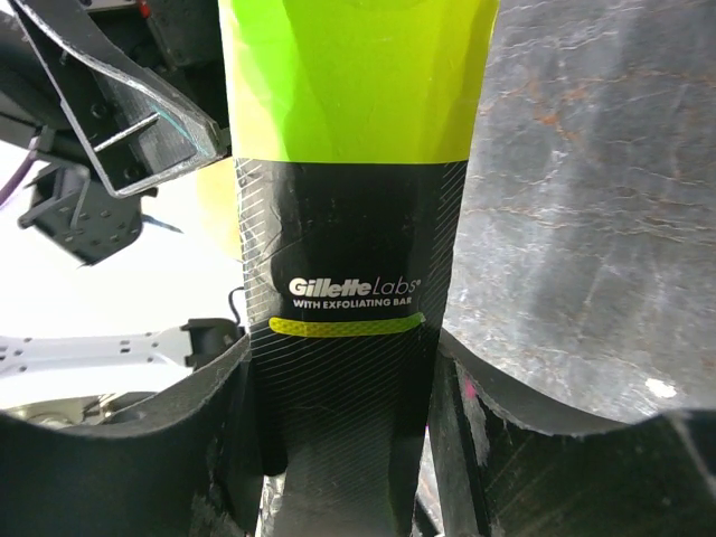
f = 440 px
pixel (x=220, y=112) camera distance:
0.251 m
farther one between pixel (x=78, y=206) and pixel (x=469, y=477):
pixel (x=78, y=206)
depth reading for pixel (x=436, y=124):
0.084 m
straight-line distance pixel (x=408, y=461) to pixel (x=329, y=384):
0.036 m
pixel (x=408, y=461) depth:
0.118 m
